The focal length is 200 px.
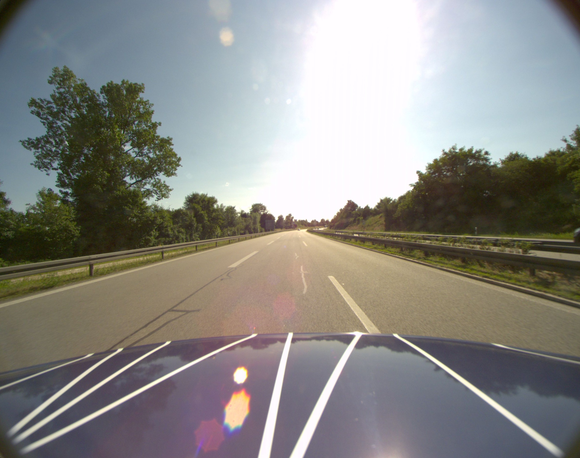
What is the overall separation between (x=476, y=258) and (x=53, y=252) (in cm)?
3624

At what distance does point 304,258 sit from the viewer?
11.1 meters

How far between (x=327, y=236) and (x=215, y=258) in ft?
76.8

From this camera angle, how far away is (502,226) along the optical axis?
24086 mm

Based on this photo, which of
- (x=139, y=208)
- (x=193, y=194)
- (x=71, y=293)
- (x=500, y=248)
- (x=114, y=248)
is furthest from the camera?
(x=193, y=194)

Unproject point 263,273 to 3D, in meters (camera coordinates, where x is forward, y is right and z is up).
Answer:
(7.75, -1.05, -1.59)

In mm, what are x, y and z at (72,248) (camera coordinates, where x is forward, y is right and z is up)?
(24321, -26057, -2026)

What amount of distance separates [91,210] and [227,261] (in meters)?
36.9

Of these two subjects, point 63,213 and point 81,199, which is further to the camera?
point 81,199

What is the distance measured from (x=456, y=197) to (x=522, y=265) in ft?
115

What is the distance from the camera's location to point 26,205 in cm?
2131

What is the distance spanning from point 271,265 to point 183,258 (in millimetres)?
6448

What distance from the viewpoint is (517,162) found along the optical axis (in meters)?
25.1

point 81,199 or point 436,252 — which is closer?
point 436,252

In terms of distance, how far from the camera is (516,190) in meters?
29.1

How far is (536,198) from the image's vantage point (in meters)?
22.7

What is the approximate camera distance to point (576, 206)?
1886 cm

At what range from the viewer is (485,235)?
21072 millimetres

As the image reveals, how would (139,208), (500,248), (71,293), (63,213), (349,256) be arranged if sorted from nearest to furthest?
(71,293)
(500,248)
(349,256)
(63,213)
(139,208)

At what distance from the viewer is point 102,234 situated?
28.2 m

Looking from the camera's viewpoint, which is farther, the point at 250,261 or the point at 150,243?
the point at 150,243

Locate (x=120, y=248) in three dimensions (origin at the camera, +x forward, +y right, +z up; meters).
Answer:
(29.73, -24.86, -2.55)

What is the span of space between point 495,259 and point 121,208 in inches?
1554
